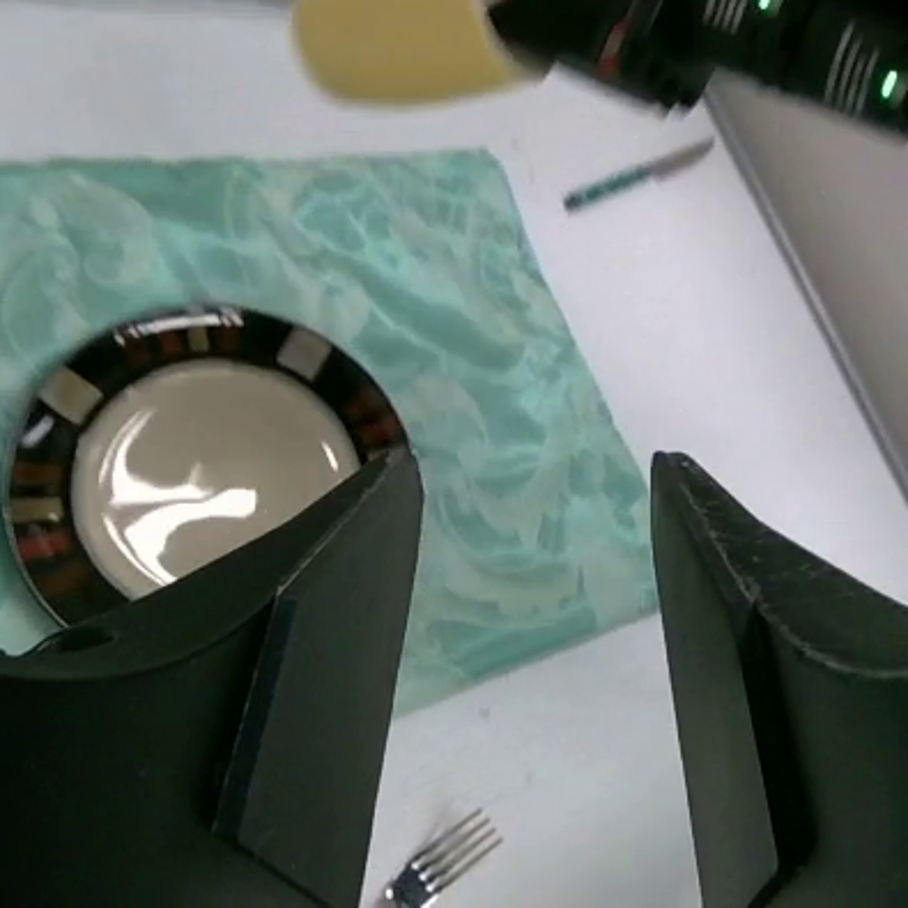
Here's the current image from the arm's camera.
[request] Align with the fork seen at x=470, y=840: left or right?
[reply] Going by the photo, left.
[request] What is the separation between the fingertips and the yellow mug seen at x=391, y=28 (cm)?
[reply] approx 28.8 cm
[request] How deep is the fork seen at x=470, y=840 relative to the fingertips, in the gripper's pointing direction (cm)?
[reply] Roughly 3.0 cm ahead of the tips.
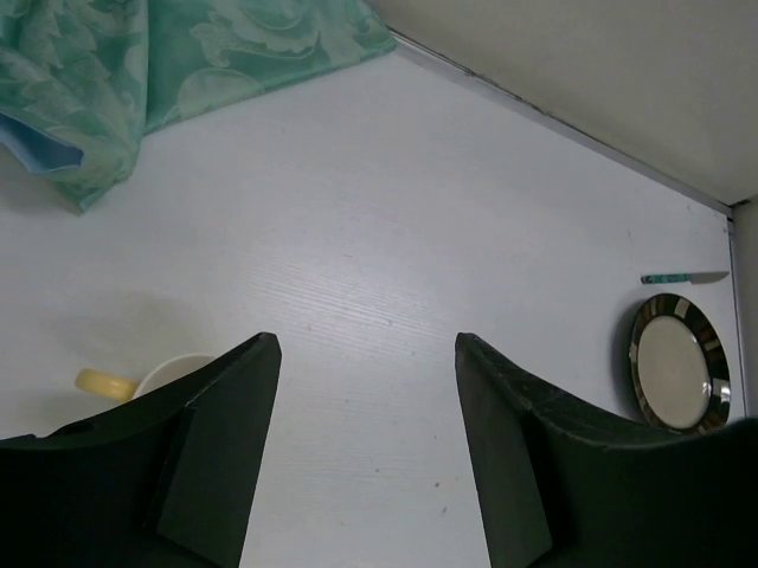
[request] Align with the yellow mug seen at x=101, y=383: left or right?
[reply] Going by the photo, left.
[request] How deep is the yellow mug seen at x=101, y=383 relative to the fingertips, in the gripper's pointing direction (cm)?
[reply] Roughly 5.5 cm ahead of the tips.
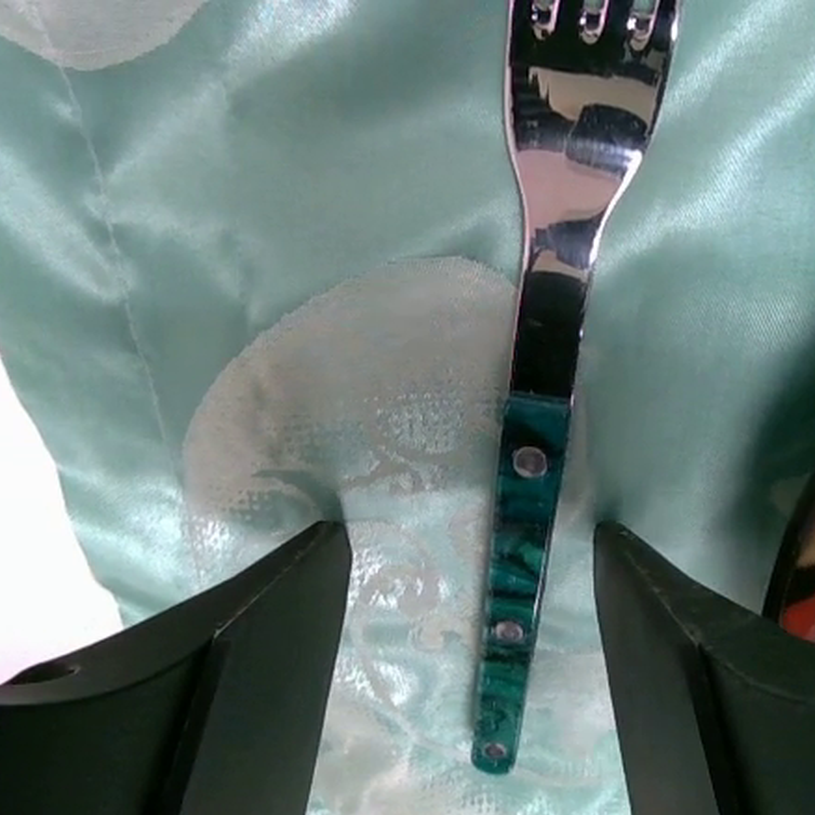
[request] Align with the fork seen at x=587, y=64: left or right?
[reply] Going by the photo, right.
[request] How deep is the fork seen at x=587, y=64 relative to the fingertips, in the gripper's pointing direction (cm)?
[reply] Roughly 2.5 cm ahead of the tips.
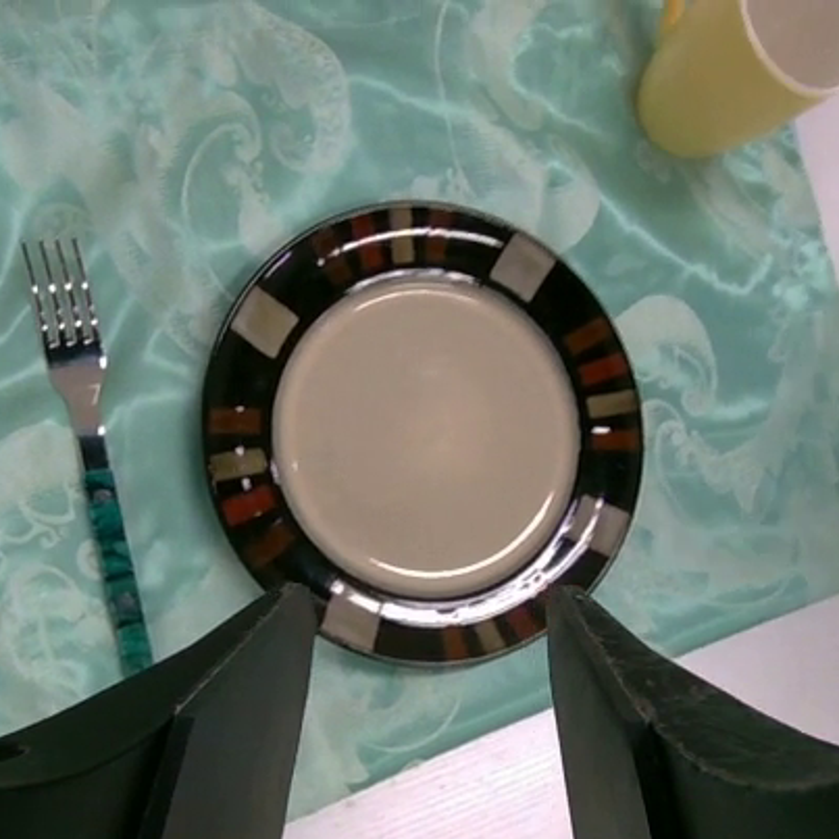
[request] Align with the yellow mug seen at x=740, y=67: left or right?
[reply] Going by the photo, right.
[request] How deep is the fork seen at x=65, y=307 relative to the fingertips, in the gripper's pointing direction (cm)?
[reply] Roughly 20.8 cm ahead of the tips.
